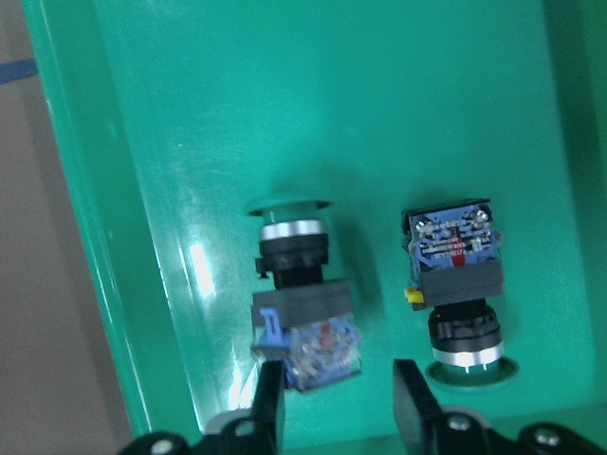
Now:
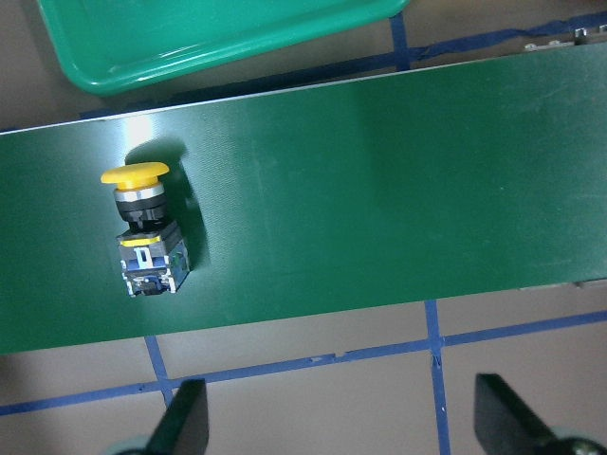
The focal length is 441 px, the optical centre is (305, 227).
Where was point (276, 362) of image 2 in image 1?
out of view
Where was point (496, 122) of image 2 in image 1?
out of view
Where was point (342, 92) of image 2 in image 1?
out of view
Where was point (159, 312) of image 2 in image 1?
out of view
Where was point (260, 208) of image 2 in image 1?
out of view
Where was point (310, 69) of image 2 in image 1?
out of view
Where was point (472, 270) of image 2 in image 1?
out of view
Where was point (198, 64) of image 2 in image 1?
out of view
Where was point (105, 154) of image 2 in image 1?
out of view
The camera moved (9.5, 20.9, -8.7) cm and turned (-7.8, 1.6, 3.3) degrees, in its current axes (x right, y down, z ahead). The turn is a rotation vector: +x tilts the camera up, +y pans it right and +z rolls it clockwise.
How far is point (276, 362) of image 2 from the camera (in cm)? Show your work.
Same point in image 1: out of view, so can't triangulate
Estimated depth ~ 39.5 cm
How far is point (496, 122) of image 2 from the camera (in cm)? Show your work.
Same point in image 1: out of view, so can't triangulate
Estimated depth ~ 27.1 cm
